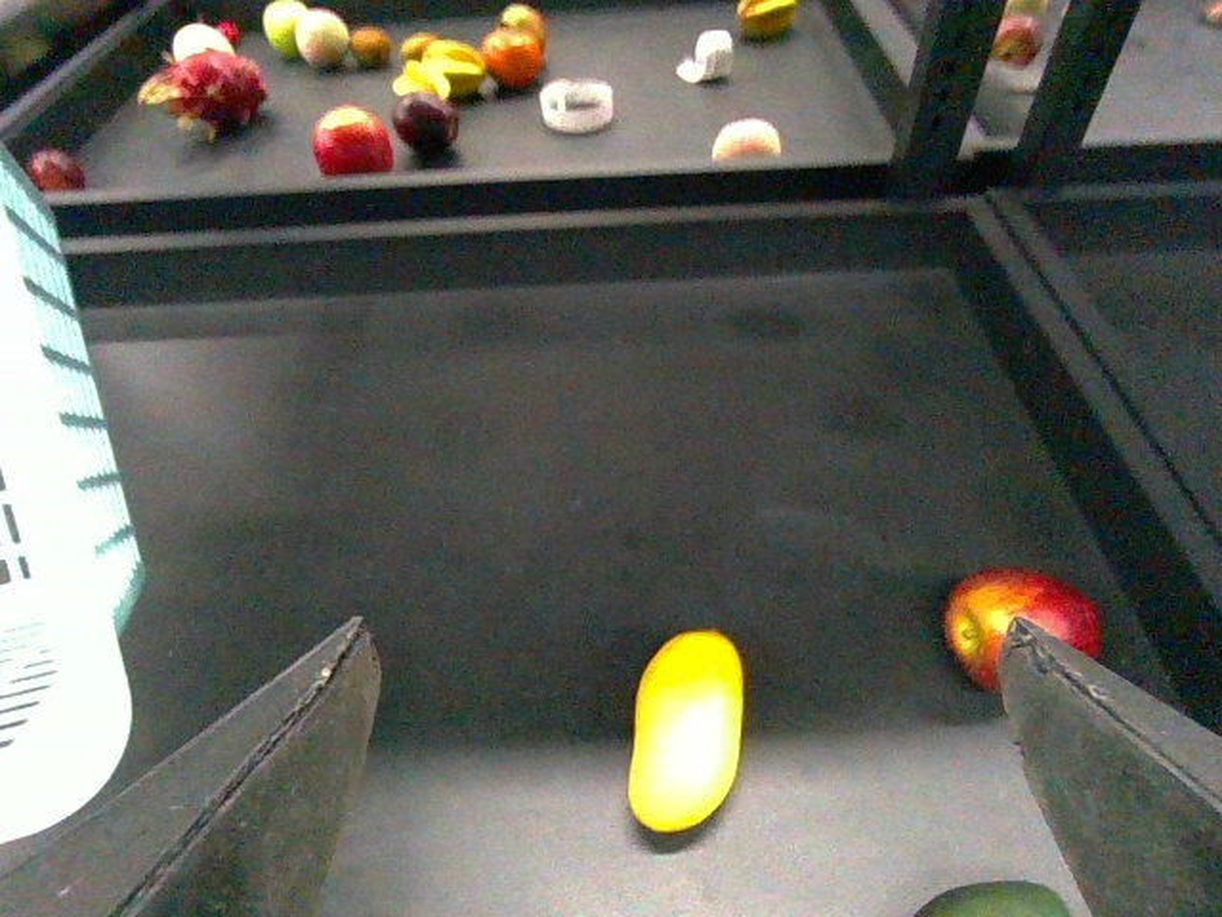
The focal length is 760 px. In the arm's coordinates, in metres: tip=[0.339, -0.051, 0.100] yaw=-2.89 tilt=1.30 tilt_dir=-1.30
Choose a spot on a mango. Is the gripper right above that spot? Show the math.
Mango: pixel (690, 730)
Spot straight below the gripper: below the picture
Gap right in the picture ≈ 0.012 m
Gap up in the picture ≈ 0.140 m
Picture right, in the arm's axes = (cos(yaw), sin(yaw)) = (cos(-2.89), sin(-2.89)) = (-0.969, -0.249)
Picture up, in the arm's axes = (-sin(yaw), cos(yaw)) = (0.249, -0.969)
Move = gap right * picture right + gap up * picture up = 0.012 * (-0.969, -0.249) + 0.140 * (0.249, -0.969) = (0.023, -0.139) m
New position = tip + move = (0.339, -0.051) + (0.023, -0.139) = (0.362, -0.190) m
Length of the move = sqrt(0.023^2 + (-0.139)^2) = 0.141 m
Lined up (within 0.02 m)? 0.141 >= 0.02, so no
